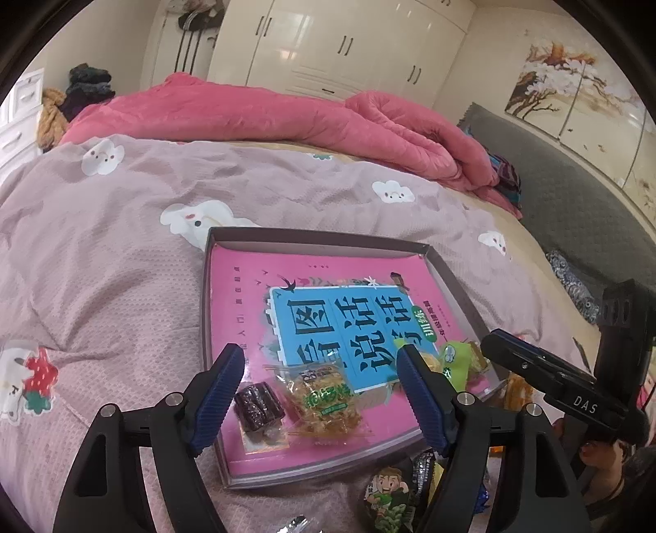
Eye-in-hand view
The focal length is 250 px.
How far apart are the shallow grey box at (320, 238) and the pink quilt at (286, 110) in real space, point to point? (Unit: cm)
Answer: 48.7 cm
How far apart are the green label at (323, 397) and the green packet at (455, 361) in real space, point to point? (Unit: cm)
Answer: 14.9 cm
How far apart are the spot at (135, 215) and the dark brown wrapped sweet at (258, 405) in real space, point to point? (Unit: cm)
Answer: 26.1 cm
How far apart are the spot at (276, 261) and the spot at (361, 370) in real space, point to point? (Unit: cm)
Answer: 14.3 cm
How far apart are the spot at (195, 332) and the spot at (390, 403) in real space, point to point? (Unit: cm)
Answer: 17.5 cm
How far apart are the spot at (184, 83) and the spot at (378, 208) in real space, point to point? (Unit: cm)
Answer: 118.6 cm
